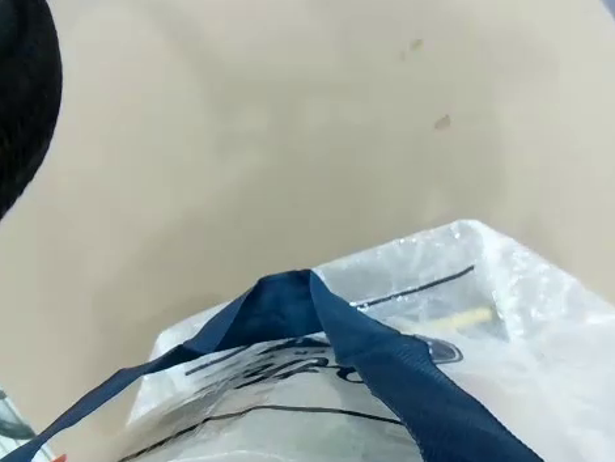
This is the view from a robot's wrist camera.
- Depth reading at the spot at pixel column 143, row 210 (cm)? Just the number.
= 32.2
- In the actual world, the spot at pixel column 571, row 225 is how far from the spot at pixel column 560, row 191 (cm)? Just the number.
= 2.9
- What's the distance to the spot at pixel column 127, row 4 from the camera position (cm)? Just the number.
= 29.2
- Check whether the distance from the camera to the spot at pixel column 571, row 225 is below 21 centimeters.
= No
